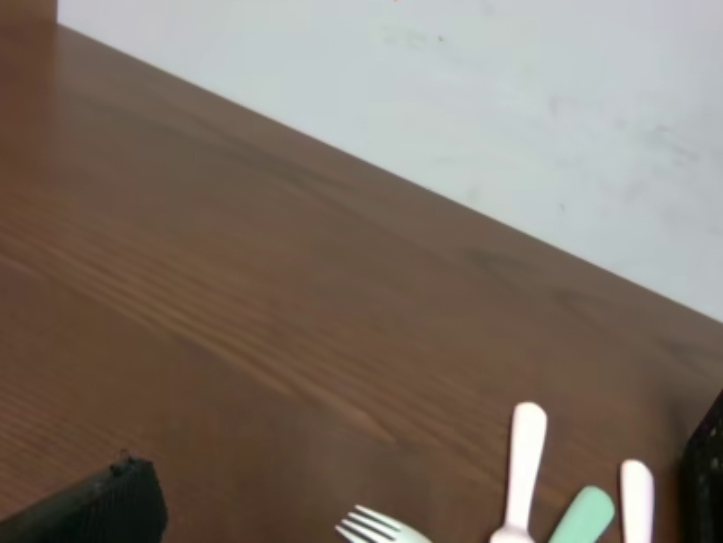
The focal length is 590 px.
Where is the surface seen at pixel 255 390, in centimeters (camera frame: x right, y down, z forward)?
(-5.8, 6.7, 33.5)

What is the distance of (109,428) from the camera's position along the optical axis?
289 mm

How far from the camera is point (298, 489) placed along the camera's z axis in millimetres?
290

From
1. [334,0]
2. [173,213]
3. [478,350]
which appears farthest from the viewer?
[334,0]

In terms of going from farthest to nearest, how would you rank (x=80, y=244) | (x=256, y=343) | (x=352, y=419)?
(x=80, y=244) → (x=256, y=343) → (x=352, y=419)

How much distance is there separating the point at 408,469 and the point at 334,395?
0.062 metres

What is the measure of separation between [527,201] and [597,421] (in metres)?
0.260

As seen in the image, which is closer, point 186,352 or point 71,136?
point 186,352

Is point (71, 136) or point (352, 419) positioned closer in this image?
point (352, 419)

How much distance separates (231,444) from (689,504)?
0.280m

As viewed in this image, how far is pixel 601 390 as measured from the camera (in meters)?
0.429

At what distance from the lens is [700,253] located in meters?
0.545

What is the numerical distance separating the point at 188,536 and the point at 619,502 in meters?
0.249

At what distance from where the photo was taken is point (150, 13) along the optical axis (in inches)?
25.43

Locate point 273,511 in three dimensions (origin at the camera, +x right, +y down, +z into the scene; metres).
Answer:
(-0.040, 0.112, 0.276)

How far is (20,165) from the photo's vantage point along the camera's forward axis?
44.7 centimetres

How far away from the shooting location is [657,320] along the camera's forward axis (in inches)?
21.47

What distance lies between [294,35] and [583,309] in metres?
0.389

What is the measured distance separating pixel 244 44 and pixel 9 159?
0.266m

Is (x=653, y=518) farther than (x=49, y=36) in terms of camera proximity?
No

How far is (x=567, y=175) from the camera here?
0.559 meters

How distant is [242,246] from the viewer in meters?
0.446

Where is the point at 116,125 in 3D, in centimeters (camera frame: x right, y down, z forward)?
(-21.1, -12.7, 54.0)
